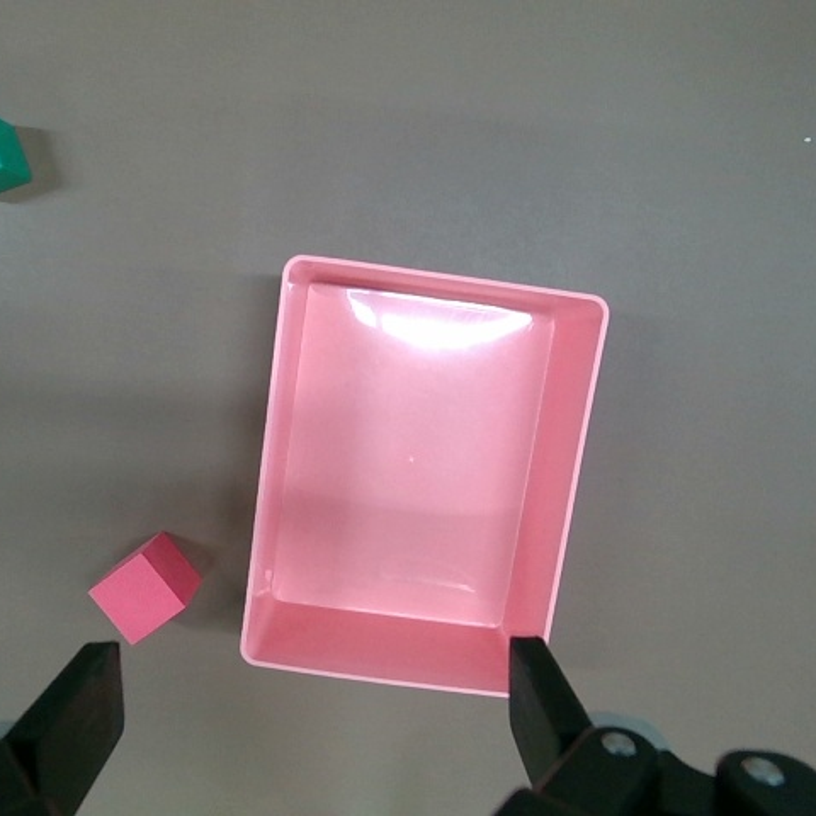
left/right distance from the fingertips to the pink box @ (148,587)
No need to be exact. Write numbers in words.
sixteen centimetres left
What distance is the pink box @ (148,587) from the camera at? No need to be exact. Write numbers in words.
fifty-five centimetres
